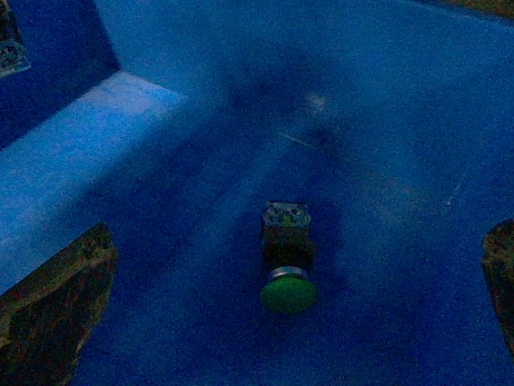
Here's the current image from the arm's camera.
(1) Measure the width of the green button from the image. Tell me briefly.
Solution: Roughly 3.7 cm.
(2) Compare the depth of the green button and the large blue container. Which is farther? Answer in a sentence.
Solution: The large blue container is the farther one.
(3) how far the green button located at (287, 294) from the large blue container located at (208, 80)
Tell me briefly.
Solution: Around 23.6 cm.
